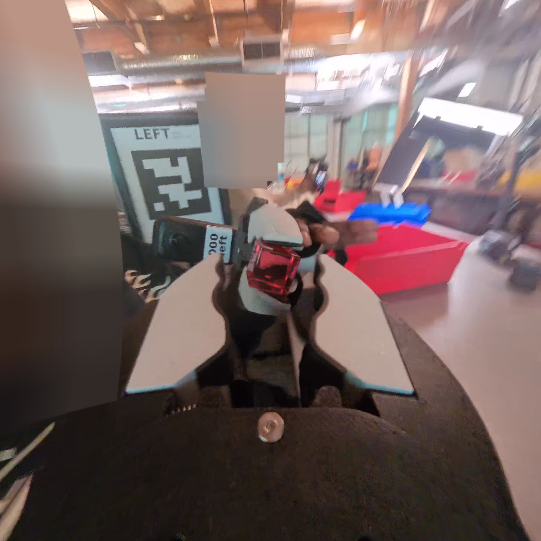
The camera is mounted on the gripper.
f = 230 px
Q: Give me the range from the camera to the spot at (473,326). Tell me briefly.
A: Estimated at 40.7 centimeters.
Q: Work out how far the spot at (286,344) is from the camera's viewpoint. Answer in a sentence.
A: It's 46.9 centimeters away.
Q: What distance separates the spot at (400,31) from the spot at (212,6)? Answer in a sentence.
A: My estimate is 321.3 centimeters.
Q: How far off is the spot at (491,121) from whoever took this picture? Answer in a sentence.
A: It's roughly 67.0 centimeters from the lens.
Q: How far from the camera would you say the spot at (532,42) is? Tell me briefly.
A: 366.4 centimeters from the camera.
Q: checking depth order, the spot at (400,31) or the spot at (367,330) nearer the camera? Answer in a sentence.
A: The closer one is the spot at (367,330).
